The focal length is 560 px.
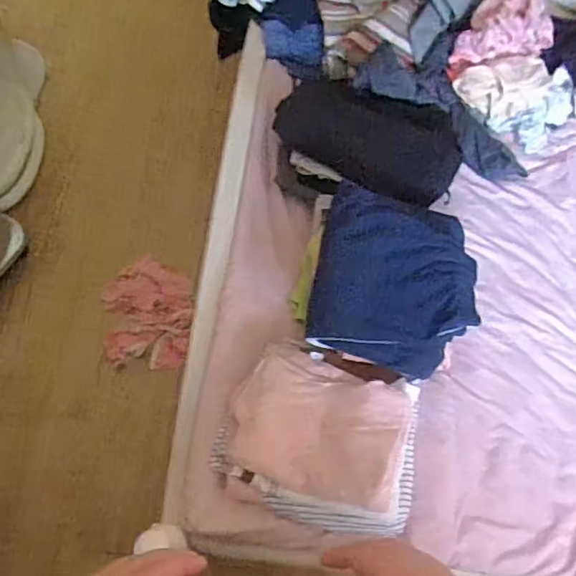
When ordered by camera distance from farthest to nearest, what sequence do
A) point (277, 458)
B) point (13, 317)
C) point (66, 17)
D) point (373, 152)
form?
point (66, 17) → point (13, 317) → point (373, 152) → point (277, 458)

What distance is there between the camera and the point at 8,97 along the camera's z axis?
56.66 inches

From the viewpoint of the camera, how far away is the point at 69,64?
71.43 inches

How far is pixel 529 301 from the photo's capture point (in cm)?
102.1

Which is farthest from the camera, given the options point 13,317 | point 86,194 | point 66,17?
point 66,17

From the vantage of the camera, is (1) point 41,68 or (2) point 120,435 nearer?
(2) point 120,435

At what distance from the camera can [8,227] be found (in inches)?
51.84

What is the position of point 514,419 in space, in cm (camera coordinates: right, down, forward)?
(36.8, 21.4, 92.0)

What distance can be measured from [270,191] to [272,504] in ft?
1.805

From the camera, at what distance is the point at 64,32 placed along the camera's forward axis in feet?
5.902

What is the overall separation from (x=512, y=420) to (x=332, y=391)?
311mm

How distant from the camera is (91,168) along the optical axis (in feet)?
5.071

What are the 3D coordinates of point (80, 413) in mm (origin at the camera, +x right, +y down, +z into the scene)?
(-473, 285, 1287)

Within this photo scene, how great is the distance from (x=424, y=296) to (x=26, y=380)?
0.950 meters

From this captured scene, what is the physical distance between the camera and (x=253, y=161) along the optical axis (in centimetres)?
106.1

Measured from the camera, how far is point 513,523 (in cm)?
82.4

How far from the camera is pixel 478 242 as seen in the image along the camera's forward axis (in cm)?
105.8

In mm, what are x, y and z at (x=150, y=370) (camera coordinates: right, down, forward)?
(-320, 190, 1310)

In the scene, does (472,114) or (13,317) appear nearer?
(472,114)

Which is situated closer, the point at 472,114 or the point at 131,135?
the point at 472,114

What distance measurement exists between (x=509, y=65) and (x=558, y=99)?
130mm

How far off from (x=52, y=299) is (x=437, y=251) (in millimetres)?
918

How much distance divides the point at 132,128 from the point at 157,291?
0.557 meters
